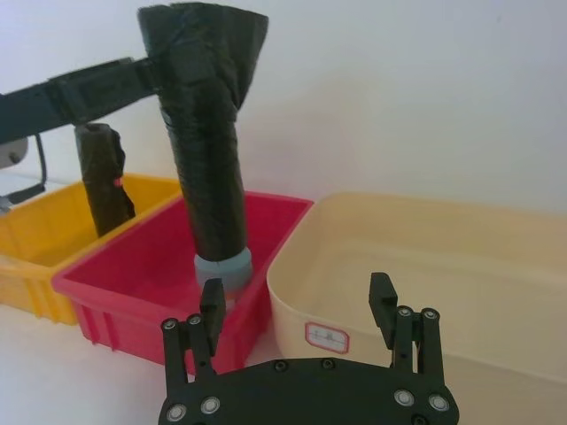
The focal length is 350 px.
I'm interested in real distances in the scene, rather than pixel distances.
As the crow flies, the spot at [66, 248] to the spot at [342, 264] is 14.8 in.
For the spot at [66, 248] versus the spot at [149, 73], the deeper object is the spot at [66, 248].
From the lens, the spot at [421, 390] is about 4.1 in away.
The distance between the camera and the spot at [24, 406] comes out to 10.7 in.
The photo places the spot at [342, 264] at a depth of 17.2 in.
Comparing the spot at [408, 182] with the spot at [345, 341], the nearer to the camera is the spot at [345, 341].
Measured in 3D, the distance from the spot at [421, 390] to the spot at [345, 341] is 5.4 in.
